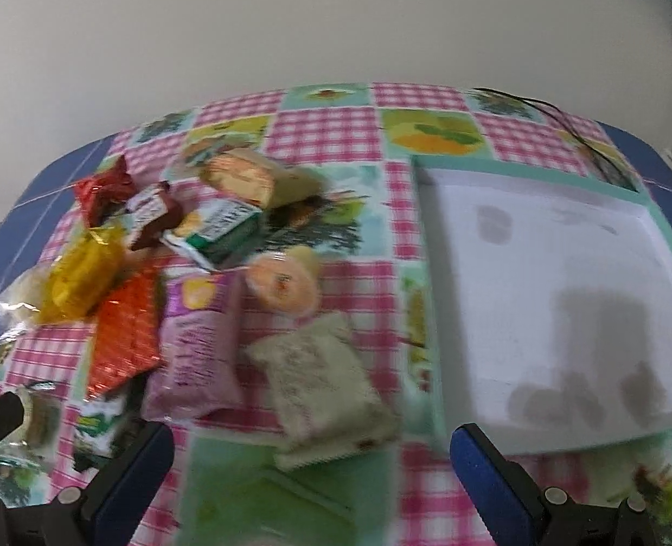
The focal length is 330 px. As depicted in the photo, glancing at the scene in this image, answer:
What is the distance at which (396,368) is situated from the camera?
0.18 m

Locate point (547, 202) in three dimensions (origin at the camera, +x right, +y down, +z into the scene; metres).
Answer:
(0.196, -0.073, 0.262)

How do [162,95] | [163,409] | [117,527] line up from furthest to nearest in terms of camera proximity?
[162,95]
[163,409]
[117,527]

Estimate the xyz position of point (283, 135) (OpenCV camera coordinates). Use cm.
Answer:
(-5.5, -15.7, 35.1)

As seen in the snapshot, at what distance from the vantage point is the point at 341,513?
0.13 m

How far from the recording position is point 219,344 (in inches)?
6.71

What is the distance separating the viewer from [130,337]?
0.589 ft

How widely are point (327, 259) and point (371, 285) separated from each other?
0.125 ft

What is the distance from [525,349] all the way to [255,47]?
494 mm

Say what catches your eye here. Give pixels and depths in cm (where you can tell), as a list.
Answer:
- pink-checked plastic tablecloth (331, 129): 34.8 cm
- shallow teal-rimmed white tray (434, 291)

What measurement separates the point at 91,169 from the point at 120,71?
185 millimetres

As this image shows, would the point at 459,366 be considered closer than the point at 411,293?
Yes

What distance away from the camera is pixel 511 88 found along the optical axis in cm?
41.2

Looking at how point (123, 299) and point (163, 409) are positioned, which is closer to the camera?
point (163, 409)

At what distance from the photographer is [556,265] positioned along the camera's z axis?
0.22 metres

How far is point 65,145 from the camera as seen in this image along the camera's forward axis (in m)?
0.50

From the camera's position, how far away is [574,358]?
0.568 ft

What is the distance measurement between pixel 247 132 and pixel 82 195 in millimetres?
207
